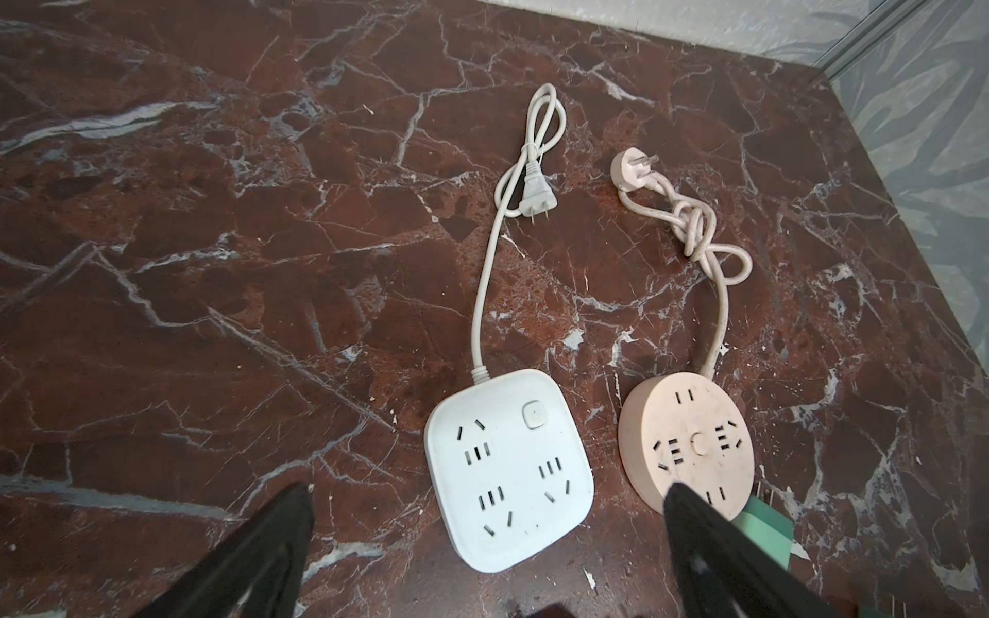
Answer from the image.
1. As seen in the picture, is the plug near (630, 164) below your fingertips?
No.
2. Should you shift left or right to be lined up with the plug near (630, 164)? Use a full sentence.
With respect to the fingers, the plug near (630, 164) is located on the right.
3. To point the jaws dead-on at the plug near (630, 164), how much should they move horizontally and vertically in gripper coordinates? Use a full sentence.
In the gripper's own frame, pointing the fingers straight at the plug near (630, 164) calls for a shift of 13.5 cm right and 5.4 cm up.
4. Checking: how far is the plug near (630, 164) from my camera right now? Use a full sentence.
The depth at the plug near (630, 164) is 32.8 cm.
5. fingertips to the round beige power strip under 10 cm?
no
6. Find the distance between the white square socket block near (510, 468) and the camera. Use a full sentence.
The range from the camera to the white square socket block near (510, 468) is 21.7 cm.
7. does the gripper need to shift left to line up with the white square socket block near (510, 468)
no
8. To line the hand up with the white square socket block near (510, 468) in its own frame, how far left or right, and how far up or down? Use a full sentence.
Aligning the claw with the white square socket block near (510, 468) in the gripper's own frame takes 1.3 cm right and 9.3 cm down.
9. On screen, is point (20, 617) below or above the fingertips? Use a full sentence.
In the camera image, point (20, 617) is below the fingertips.
